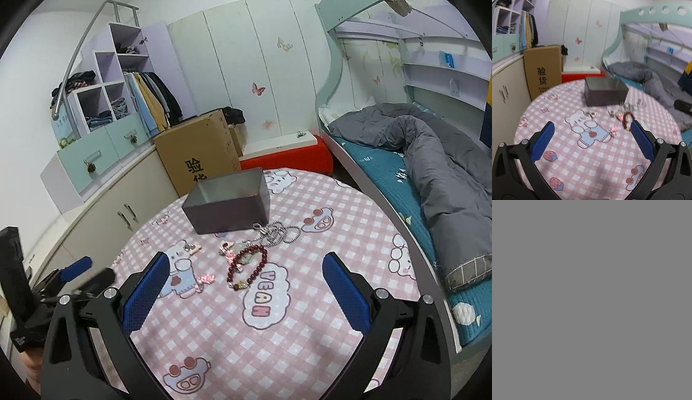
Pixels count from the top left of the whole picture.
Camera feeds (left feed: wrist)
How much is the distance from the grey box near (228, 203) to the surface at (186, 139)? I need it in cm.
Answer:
roughly 94.1 cm
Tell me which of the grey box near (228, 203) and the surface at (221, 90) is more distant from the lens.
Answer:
The farther one is the surface at (221, 90).
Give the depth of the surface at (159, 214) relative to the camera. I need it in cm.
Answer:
The depth is 47.0 cm.
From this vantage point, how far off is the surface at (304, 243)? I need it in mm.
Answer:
Around 269 mm.
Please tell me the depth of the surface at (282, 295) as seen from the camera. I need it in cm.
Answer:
Estimated at 21.2 cm.
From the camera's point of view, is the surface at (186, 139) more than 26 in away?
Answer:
Yes
